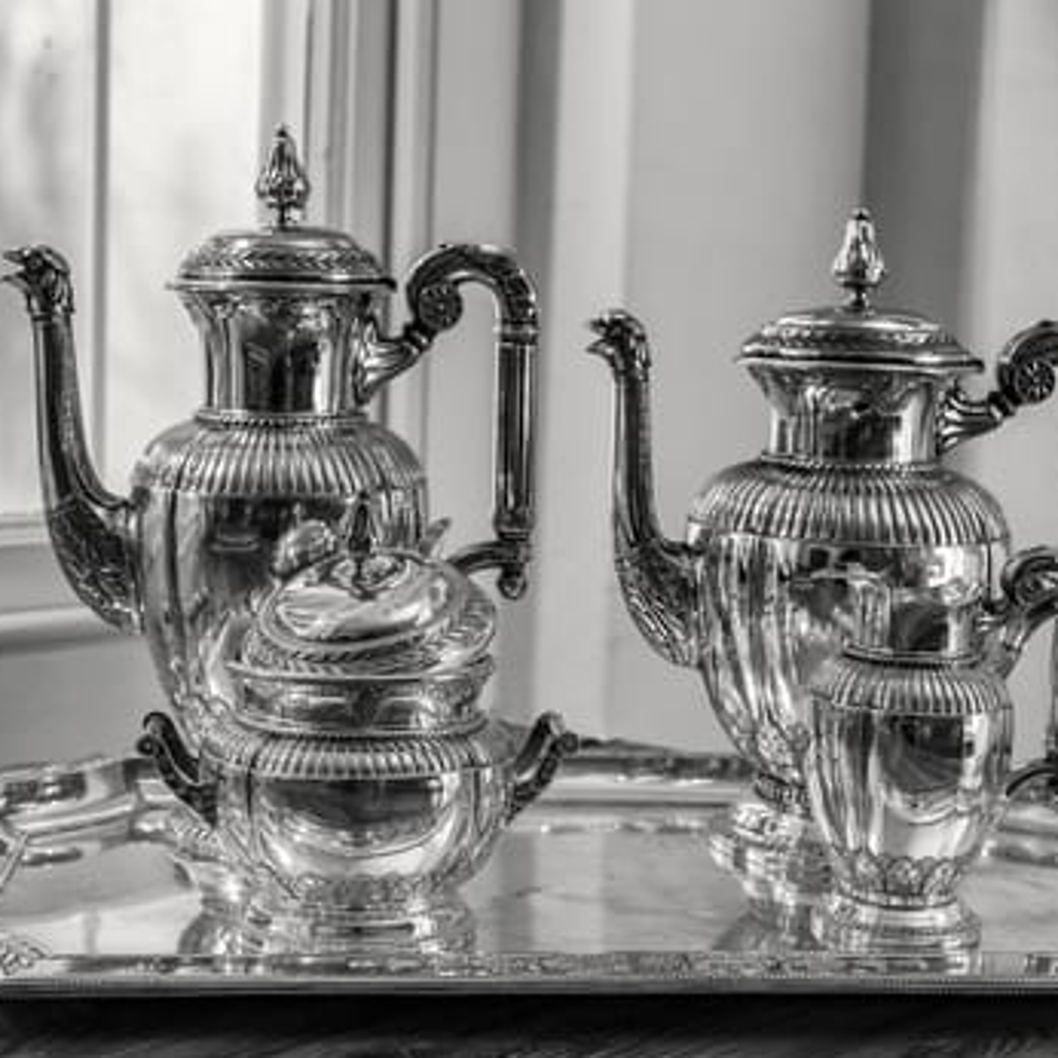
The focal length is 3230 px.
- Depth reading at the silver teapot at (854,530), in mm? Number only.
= 1188
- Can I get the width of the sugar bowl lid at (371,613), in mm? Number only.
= 82
